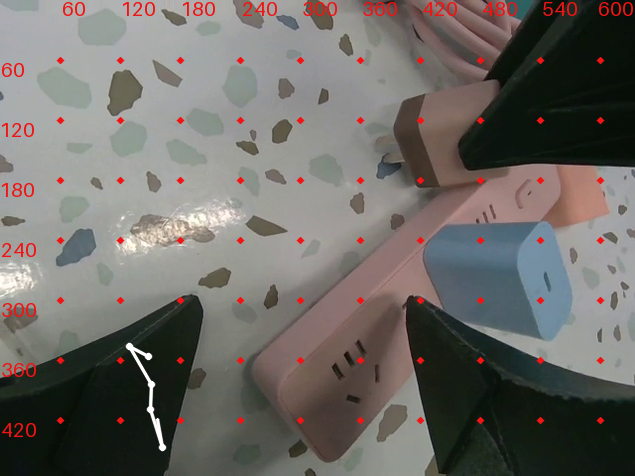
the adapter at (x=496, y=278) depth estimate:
13.5 centimeters
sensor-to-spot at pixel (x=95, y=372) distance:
7.8 centimeters
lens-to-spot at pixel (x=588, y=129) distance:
13.2 centimeters
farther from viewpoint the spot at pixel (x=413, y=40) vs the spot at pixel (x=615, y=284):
the spot at pixel (x=615, y=284)
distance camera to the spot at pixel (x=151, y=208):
15.3 centimeters
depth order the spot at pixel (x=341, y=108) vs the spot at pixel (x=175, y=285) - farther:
the spot at pixel (x=341, y=108)
